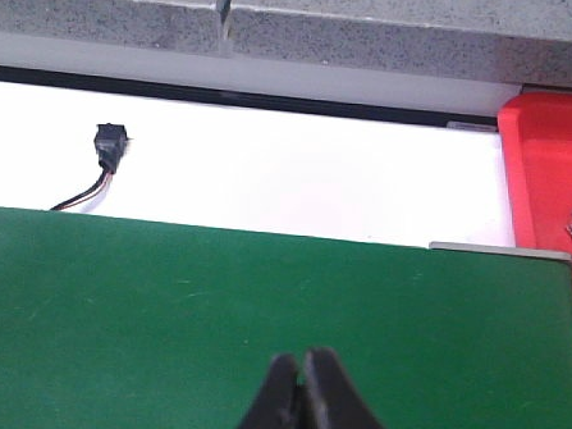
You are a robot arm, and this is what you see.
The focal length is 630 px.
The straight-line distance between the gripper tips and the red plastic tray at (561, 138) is 0.426 m.
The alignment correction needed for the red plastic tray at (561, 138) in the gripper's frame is 0.194 m to the right and 0.033 m down.
